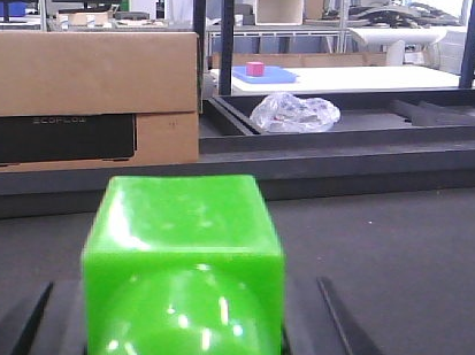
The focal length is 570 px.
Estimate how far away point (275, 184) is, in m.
0.977
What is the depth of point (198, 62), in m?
0.925
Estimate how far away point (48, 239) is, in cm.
82.5
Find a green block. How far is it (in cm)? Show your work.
Position in the image: (182, 232)
Edge pixels: (85, 315), (283, 315)
Size in pixels = 283 - 85 = 198 px
Real size ≈ 3.0 cm
Depth = focal length · real size / size in pixels = 570 · 3.0 / 198 = 8.6 cm
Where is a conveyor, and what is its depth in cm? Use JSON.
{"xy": [464, 285], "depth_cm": 70.8}
